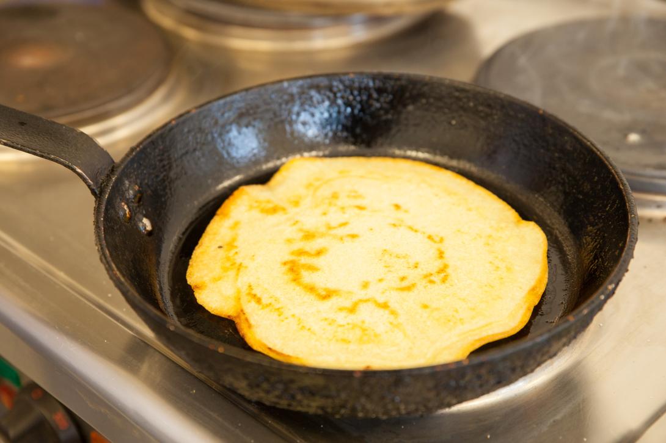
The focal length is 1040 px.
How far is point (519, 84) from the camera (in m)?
0.69
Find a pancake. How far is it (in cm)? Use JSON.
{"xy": [368, 263], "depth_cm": 53.0}
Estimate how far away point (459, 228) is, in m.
0.56
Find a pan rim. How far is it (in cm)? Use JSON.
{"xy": [414, 370], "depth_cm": 41.1}
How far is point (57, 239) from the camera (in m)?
0.58
